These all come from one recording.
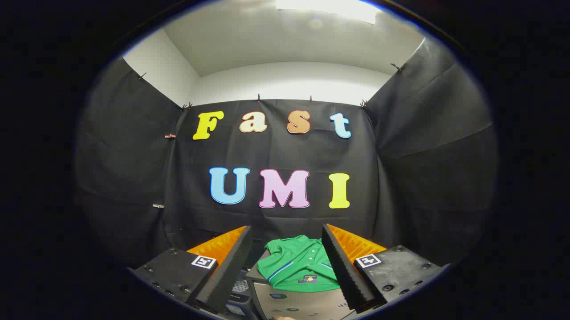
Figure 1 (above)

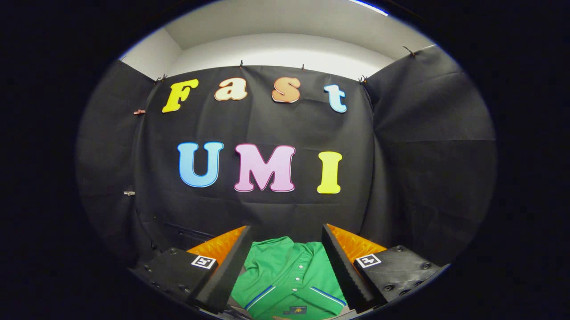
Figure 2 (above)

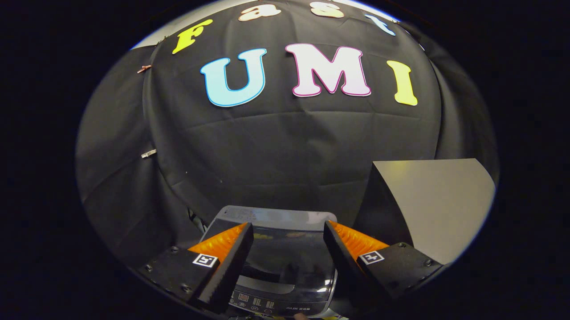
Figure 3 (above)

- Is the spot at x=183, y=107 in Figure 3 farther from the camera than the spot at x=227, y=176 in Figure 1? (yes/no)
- no
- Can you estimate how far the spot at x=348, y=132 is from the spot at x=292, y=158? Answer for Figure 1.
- 0.560 m
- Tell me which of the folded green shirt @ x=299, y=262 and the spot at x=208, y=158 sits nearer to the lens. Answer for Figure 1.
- the folded green shirt @ x=299, y=262
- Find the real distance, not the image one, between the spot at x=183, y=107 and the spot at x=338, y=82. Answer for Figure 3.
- 0.745 m
